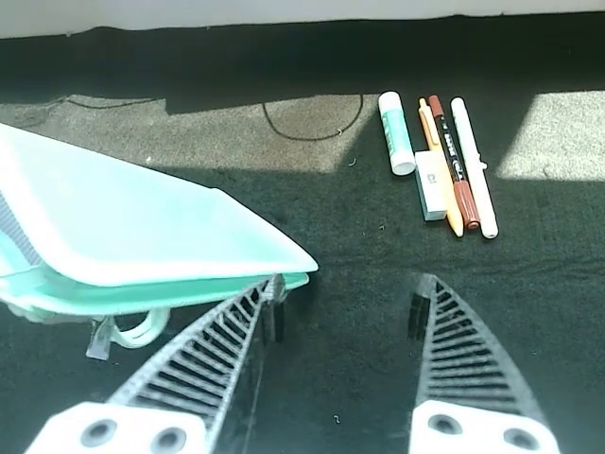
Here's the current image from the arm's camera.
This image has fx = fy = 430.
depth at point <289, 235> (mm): 360
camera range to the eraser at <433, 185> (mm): 347
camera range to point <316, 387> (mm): 302
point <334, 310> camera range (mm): 327
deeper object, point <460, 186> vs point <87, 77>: point <87, 77>
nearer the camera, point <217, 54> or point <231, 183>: point <231, 183>
